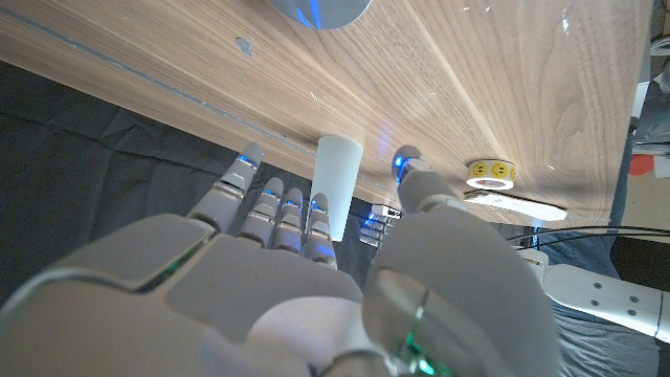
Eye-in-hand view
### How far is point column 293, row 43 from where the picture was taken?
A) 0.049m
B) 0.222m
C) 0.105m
B

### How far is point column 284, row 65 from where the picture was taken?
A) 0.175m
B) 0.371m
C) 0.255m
C

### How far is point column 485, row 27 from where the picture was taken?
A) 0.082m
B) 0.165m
B

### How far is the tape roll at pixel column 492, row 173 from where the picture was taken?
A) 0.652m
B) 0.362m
B

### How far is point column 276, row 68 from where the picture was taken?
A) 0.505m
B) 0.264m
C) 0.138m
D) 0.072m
B

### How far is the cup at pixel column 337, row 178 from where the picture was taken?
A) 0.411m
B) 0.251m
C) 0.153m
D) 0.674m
A

